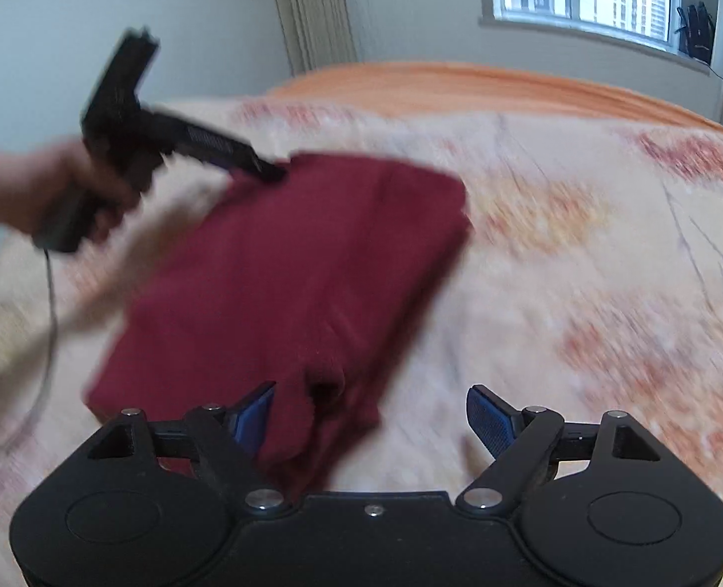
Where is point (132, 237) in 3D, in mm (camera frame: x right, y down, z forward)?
(-263, -65, 366)

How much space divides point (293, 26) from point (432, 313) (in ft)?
8.962

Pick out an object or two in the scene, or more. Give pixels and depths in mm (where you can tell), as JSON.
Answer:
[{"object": "patterned blanket", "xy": [593, 268], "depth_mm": 241}, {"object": "dark red garment", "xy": [290, 277]}, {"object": "cable", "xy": [51, 346]}]

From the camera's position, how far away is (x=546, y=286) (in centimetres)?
23.4

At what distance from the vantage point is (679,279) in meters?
0.206

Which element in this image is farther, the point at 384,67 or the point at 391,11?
the point at 391,11

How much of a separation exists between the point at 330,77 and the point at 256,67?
53.17 inches

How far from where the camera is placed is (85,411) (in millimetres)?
209

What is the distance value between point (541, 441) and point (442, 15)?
258.0 cm

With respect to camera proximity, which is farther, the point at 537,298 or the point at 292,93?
the point at 292,93

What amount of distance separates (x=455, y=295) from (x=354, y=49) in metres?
2.558

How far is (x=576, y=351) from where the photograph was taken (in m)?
0.189

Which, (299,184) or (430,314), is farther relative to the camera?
(299,184)

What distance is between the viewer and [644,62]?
1.450 meters

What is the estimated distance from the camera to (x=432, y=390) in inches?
7.63

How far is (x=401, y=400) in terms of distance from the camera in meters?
0.193

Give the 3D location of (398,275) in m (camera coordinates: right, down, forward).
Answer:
(0.021, -0.010, 0.211)

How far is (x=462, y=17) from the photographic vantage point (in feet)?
5.954
